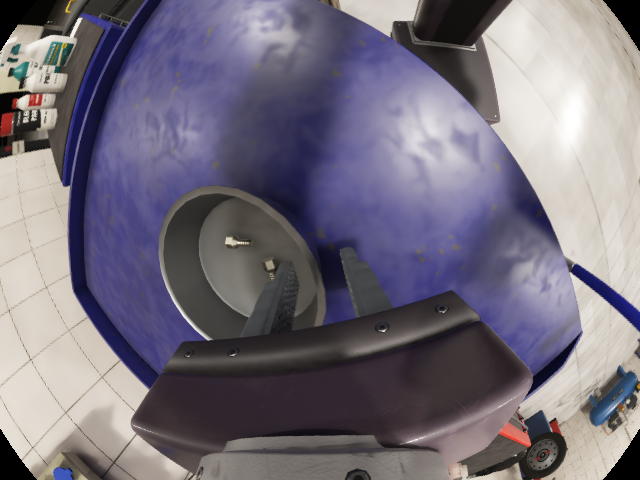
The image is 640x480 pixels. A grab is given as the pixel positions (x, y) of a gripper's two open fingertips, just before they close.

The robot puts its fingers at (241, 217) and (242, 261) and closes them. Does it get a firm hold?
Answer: Yes

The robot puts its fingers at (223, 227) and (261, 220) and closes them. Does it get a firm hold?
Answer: No

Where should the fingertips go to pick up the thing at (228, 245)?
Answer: [[243, 225], [244, 255]]

